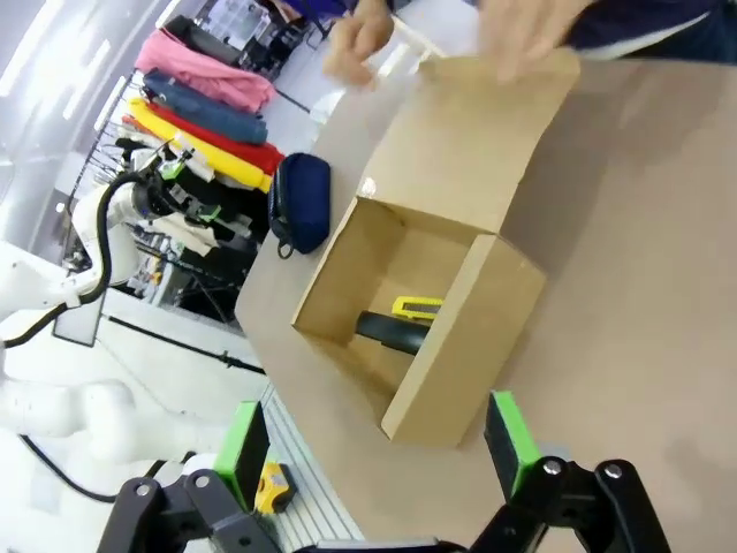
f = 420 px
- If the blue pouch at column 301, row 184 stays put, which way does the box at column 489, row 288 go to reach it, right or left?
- Left.
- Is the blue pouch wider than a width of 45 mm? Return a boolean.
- True
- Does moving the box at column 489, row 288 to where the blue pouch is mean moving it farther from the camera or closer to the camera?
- Farther.
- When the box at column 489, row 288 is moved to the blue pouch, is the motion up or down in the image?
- Up.
